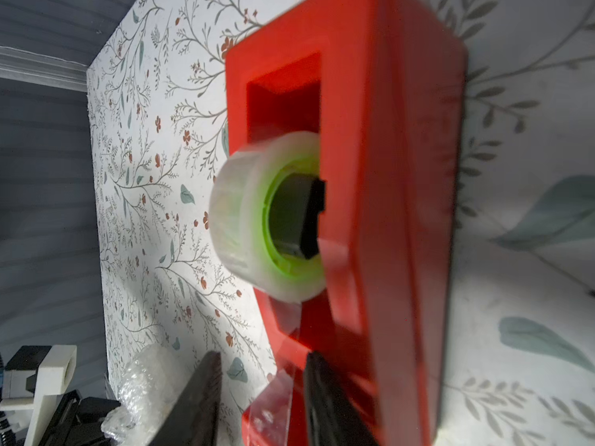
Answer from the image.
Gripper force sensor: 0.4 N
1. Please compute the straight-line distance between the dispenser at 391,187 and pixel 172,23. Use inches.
11.0
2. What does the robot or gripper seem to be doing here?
It seems to be reaching for the end of the tape on a tape dispenser.
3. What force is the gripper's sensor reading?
0.4 N
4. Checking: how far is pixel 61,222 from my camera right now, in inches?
22.7
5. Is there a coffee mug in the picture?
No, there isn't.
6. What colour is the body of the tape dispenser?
The body of the tape dispenser is red.
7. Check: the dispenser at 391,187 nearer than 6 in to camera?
Yep.
